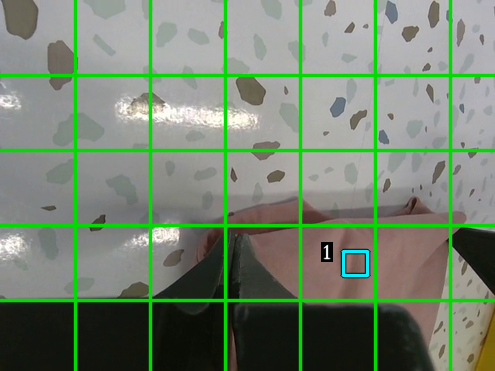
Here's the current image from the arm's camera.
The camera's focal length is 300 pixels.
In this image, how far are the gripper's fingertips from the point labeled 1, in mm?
95 millimeters
